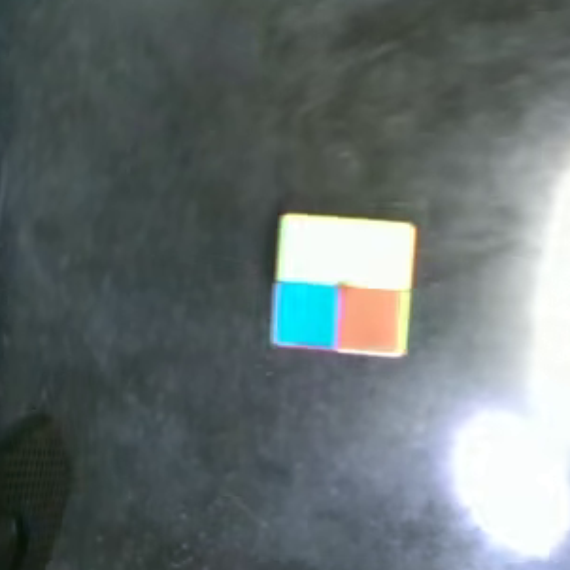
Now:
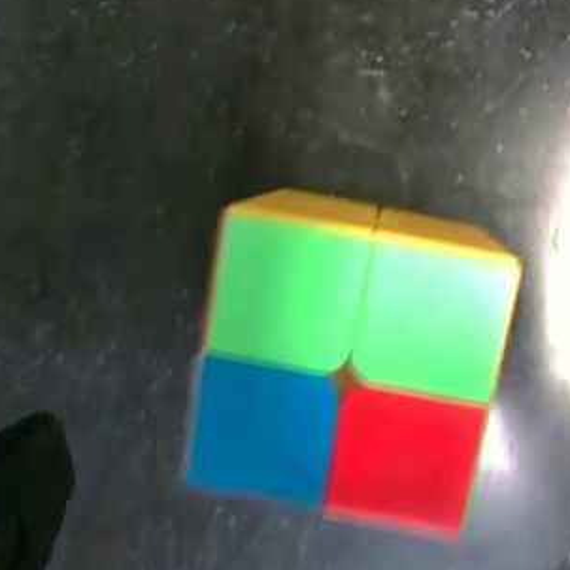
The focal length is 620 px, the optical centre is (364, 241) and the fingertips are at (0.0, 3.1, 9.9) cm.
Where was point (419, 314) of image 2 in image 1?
[372, 253]
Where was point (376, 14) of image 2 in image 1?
[344, 123]
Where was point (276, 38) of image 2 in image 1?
[295, 141]
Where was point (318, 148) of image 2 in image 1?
[323, 194]
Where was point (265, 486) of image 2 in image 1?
[310, 338]
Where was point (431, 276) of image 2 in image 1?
[374, 235]
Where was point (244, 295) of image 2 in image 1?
[295, 252]
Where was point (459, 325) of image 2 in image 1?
[391, 257]
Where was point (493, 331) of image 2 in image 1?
[407, 257]
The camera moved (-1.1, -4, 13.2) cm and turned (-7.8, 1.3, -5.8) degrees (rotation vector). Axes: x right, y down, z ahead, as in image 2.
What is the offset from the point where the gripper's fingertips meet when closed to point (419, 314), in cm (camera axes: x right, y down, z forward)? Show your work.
Match in image 1: (372, 253)
Lens distortion: small
Without the rotation = (372, 253) rotated by (7.8, -1.3, 5.8) degrees = (361, 168)
Disparity in y = 168 - 314 = -146 px
Pixels from centre = 168 - 241 = -73 px
Depth = (focal length * move down - pixels from centre * move ahead) / disparity = (620 * (-4) - (-73) * 13.2) / (-146) = (-2480 - (-963.6)) / (-146) = -1516.4 / (-146) = 10.4 cm
Right of the camera = (x - centre x) * depth / focal length = (419 - 364) * 10.4 / 620 = 0.9 cm
Down from the camera = (y - centre y) * depth / focal length = (314 - 241) * 10.4 / 620 = 1.2 cm
From the fingertips = (right, down, depth) - fingertips = (0.9, 1.2, 10.4) - (0.0, 3.1, 9.9) = (0.9, -1.9, 0.5) cm
Is that point where the fingertips would close? maybe
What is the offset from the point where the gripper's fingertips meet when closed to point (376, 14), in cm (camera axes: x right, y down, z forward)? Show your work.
Match in image 1: (344, 123)
Lens distortion: small
Without the rotation = (344, 123) rotated by (7.8, -1.3, 5.8) degrees = (346, 30)
Disparity in x = 346 - 376 = -30 px
Pixels from centre = 346 - 364 = -18 px
Depth = (focal length * move right - pixels from centre * move ahead) / disparity = (620 * (-1.1) - (-18) * 13.2) / (-30) = (-682 - (-237.6)) / (-30) = -444.4 / (-30) = 14.8 cm
Right of the camera = (x - centre x) * depth / focal length = (376 - 364) * 14.8 / 620 = 0.3 cm
Down from the camera = (y - centre y) * depth / focal length = (14 - 241) * 14.8 / 620 = -5.4 cm
From the fingertips = (right, down, depth) - fingertips = (0.3, -5.4, 14.8) - (0.0, 3.1, 9.9) = (0.3, -8.5, 4.9) cm
Is that point where the fingertips would close? no
